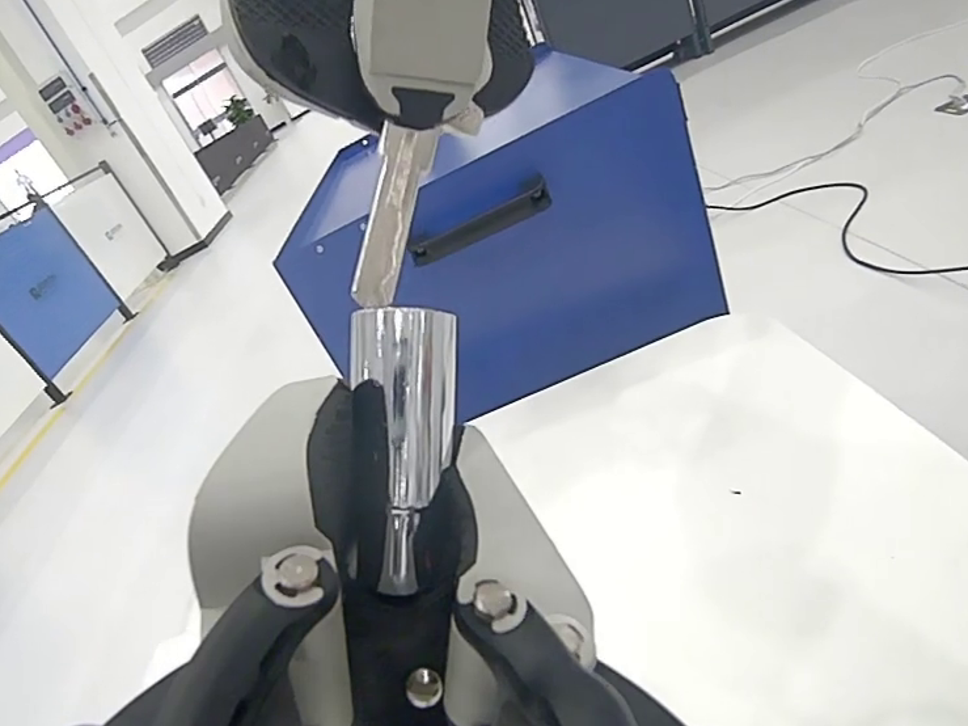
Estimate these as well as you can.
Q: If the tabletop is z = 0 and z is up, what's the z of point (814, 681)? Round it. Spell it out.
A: Zero inches.
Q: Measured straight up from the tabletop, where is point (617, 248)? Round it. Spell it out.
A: Three inches.
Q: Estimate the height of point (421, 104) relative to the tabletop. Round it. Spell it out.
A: Thirteen inches.
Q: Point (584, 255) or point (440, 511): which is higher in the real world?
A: Point (440, 511).
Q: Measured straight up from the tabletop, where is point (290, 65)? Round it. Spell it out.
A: Thirteen inches.
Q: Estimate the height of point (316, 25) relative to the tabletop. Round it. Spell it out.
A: Thirteen inches.
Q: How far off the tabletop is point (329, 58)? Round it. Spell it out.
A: Thirteen inches.
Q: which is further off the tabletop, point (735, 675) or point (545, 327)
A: Point (545, 327).
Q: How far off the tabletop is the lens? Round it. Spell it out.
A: Thirteen inches.
